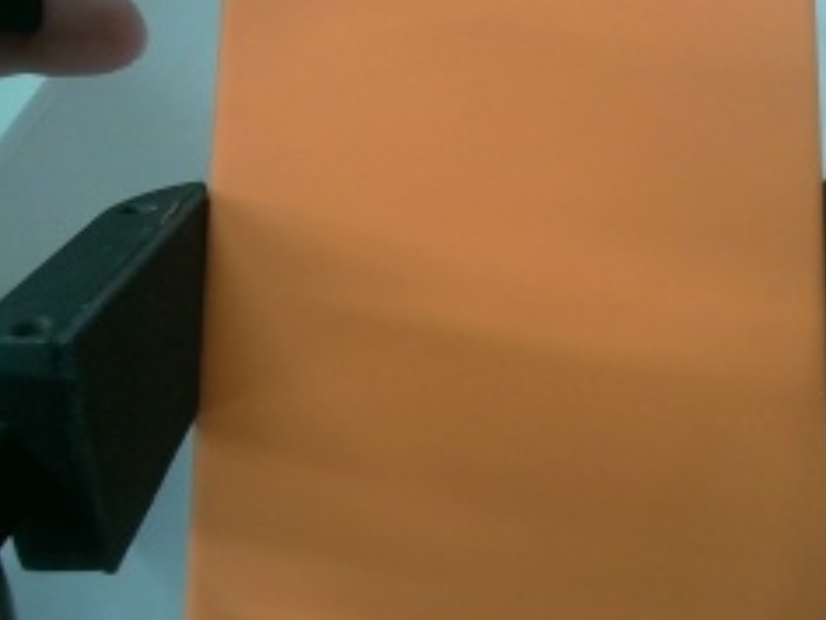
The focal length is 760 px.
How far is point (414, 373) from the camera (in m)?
0.088
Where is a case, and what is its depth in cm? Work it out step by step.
Location: (512, 278)
Opposite edges: (211, 241), (820, 241)
Size in the image = 820 − 211 = 609 px
Physical size ≈ 7.1 cm
Depth = focal length × physical size / size in the image = 760 × 7.1 / 609 = 8.9 cm
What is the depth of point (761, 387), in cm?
8.7
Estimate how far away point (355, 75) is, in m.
0.091
